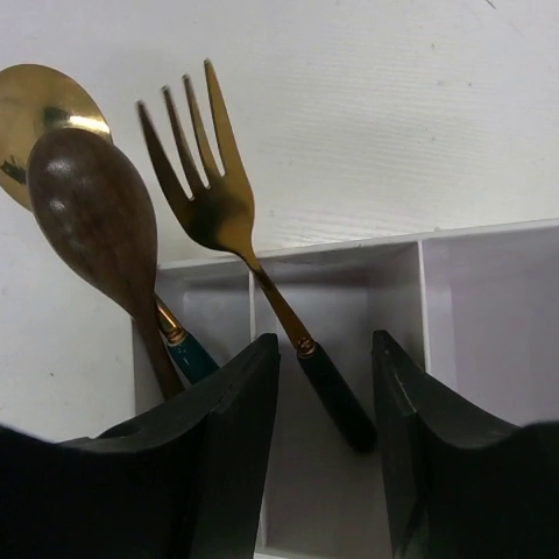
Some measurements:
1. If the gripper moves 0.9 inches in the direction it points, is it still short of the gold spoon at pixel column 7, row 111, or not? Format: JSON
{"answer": true}
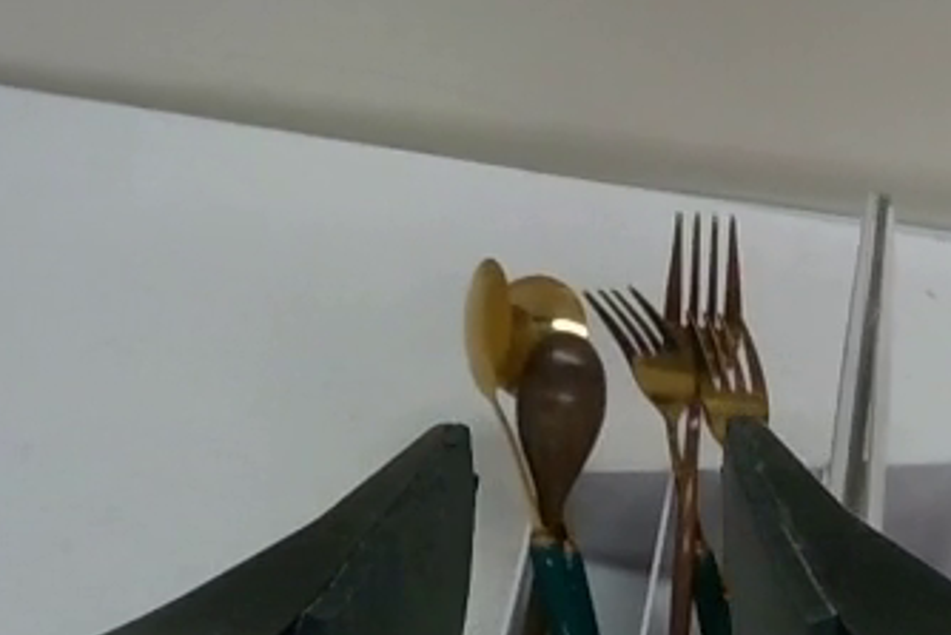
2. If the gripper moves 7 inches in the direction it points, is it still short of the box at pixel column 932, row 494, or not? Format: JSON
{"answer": false}
